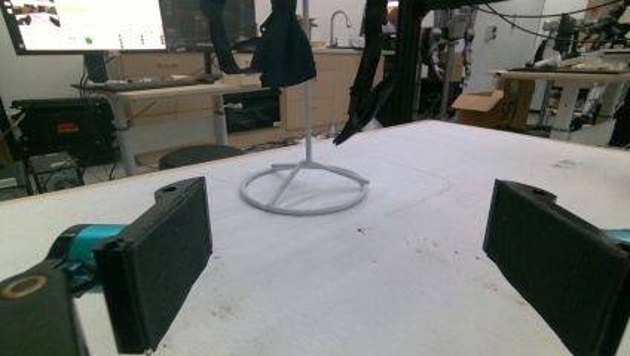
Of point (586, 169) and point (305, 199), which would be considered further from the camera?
point (586, 169)

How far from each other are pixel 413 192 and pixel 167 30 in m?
1.758

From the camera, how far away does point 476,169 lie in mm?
414

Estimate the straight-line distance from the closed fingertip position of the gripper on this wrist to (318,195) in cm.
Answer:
22.2

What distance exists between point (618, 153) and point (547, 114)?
409.0 centimetres

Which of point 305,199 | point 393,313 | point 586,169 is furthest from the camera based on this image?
point 586,169

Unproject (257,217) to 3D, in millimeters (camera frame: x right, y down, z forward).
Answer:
(-52, 36, 290)

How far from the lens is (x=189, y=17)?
1.709 metres

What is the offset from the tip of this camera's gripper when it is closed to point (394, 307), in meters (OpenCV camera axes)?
(0.036, 0.068, 0.072)

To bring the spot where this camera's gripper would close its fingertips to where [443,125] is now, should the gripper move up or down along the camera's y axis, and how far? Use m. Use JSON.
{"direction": "up", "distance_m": 0.117}

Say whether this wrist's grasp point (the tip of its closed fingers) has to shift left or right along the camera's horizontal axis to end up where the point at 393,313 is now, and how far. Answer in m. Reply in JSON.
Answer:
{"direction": "right", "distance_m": 0.034}

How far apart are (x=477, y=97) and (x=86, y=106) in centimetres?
266.4

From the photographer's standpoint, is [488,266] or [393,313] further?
[488,266]

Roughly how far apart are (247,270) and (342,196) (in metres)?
0.144

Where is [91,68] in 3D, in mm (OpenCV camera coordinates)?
(-1040, -507, 1486)

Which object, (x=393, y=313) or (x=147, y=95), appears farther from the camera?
(x=147, y=95)

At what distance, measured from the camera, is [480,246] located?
0.803ft

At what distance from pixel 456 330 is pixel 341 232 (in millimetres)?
115

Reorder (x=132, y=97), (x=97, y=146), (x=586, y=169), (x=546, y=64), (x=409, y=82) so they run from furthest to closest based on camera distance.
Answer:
(x=97, y=146), (x=546, y=64), (x=409, y=82), (x=132, y=97), (x=586, y=169)

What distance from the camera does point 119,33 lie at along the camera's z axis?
1.455m

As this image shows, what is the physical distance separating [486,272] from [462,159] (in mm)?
272

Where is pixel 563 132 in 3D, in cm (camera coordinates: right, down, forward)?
(138.8, -25.2, 178.5)

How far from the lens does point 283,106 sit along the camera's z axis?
9.707 feet

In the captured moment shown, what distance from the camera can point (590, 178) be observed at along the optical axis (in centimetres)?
38.5

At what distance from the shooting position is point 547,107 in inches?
149.73

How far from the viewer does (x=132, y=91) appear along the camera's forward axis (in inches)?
52.02

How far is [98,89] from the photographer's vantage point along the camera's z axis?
4.412 ft
